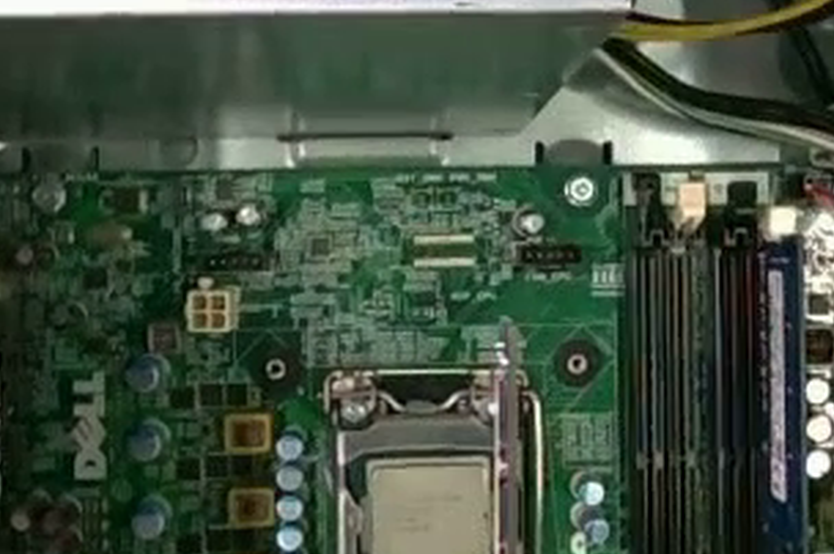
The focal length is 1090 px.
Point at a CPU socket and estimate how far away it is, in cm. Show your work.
Pixel: (429, 445)
Endpoints: (338, 507), (513, 503)
Size in the image = √((513 − 338)² + (507 − 503)²) = 175 px
Real size ≈ 4.3 cm
Depth = focal length × real size / size in the image = 1090 × 4.3 / 175 = 26.8 cm
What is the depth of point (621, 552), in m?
0.272
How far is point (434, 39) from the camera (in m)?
0.149
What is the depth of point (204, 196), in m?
0.270
